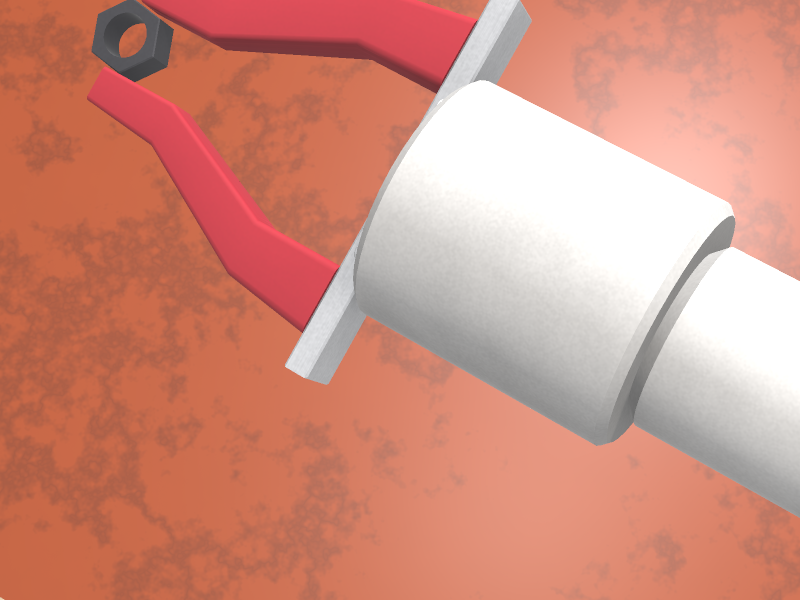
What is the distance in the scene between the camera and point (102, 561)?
1.622 metres

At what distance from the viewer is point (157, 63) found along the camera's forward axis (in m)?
0.390

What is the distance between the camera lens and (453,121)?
343 mm

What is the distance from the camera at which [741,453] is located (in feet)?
1.079

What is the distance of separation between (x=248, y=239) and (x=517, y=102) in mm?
67

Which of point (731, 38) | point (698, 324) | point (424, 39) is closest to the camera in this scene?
point (698, 324)

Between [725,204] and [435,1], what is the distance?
1454 mm

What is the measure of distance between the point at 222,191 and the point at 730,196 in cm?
139.2

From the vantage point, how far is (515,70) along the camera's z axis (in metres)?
1.745

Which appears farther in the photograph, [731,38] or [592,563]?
[731,38]

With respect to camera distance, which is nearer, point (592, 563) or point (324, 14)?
point (324, 14)

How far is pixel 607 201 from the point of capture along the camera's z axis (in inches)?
13.07

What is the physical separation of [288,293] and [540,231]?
0.208ft

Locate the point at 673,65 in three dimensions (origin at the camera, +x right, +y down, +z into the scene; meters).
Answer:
(0.287, -0.246, 1.746)

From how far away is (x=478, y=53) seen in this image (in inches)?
14.21

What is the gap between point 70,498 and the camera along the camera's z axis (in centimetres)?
163.7

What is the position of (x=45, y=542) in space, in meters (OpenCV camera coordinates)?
(-0.347, 0.237, 1.627)
